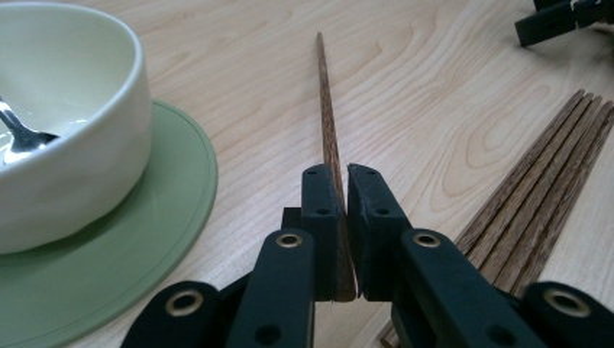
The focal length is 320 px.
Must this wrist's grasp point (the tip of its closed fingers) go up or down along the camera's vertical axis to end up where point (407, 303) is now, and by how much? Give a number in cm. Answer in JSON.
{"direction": "down", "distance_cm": 2.2}

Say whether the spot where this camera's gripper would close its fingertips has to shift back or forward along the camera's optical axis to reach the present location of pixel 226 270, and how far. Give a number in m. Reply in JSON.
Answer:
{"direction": "forward", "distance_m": 0.030}

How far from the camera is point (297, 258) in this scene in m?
0.066

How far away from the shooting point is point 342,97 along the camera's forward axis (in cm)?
22.8

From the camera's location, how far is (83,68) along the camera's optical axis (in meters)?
0.165

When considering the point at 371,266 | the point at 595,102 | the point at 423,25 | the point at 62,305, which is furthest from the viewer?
the point at 423,25

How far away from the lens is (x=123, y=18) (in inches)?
11.45

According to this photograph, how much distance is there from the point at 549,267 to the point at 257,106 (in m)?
0.189

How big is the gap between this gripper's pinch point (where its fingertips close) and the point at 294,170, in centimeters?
7.2

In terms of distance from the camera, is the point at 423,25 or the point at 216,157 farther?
the point at 423,25

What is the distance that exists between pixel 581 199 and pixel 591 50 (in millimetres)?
202

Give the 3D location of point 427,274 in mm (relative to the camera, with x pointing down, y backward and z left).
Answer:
(19, -60, -23)

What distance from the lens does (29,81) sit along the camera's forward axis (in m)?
0.164

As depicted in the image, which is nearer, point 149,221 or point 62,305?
point 62,305

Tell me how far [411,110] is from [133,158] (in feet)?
0.578

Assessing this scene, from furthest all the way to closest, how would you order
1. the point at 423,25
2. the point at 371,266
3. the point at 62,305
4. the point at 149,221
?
the point at 423,25, the point at 149,221, the point at 62,305, the point at 371,266

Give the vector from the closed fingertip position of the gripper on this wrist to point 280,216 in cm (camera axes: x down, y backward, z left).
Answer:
(1.4, -4.9, 2.4)

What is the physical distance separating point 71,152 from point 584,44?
0.408 m

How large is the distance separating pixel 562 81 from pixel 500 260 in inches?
7.65

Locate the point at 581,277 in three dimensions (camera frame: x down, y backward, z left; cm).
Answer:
(4.9, -14.8, -13.0)

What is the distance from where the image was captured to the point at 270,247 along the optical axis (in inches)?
2.74

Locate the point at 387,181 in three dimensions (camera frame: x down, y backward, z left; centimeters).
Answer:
(0.4, -18.0, -4.6)

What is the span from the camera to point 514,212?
0.555ft

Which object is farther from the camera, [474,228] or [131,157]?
[474,228]

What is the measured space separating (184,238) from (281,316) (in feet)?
0.366

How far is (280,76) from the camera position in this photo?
24.1cm

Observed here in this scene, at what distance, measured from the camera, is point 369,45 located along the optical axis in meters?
0.277
